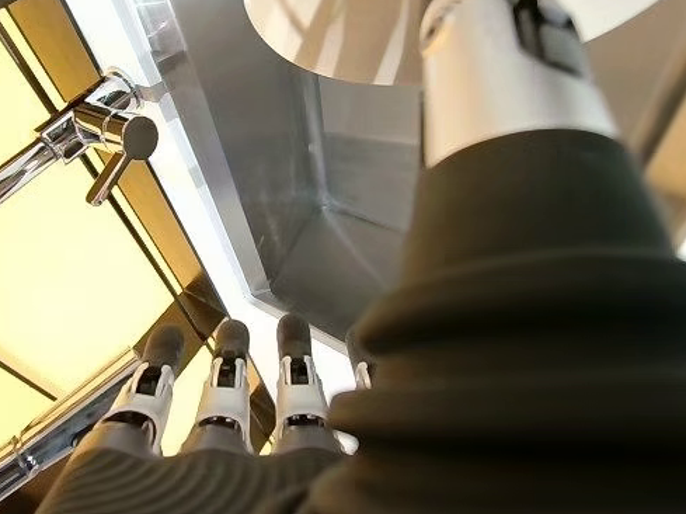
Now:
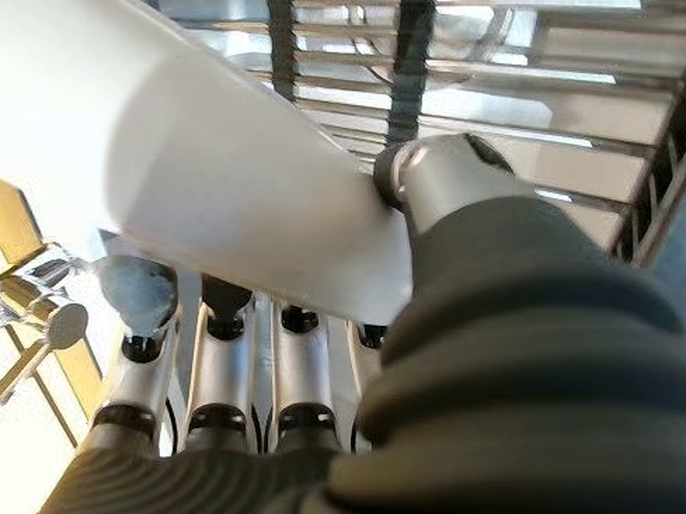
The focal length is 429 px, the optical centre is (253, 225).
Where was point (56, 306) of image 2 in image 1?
[126, 120]
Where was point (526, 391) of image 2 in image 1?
on the gripper
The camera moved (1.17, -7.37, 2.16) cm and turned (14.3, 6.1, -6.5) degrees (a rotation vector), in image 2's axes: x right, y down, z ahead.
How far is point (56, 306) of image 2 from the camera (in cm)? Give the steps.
Same point in image 1: (126, 120)
Lens distortion: small
With the camera's turn undone = (126, 120) rotated by (-14.3, -6.1, 6.5) degrees = (87, 211)
Disparity in y = 211 − 306 = -95 px
Pixels from centre = 211 − 225 = -14 px
Depth = (focal length × move down − pixels from centre × move ahead) ÷ disparity = (429 × (-7.37) − (-14) × 2.16) ÷ (-95) = (-3161.73 − (-30.24)) ÷ (-95) = -3131.49 ÷ (-95) = 33.0 cm
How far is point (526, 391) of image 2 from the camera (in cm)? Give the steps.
Same point in image 1: it moves with the camera, so can't triangulate
Depth by eye ≈ 4.5 cm
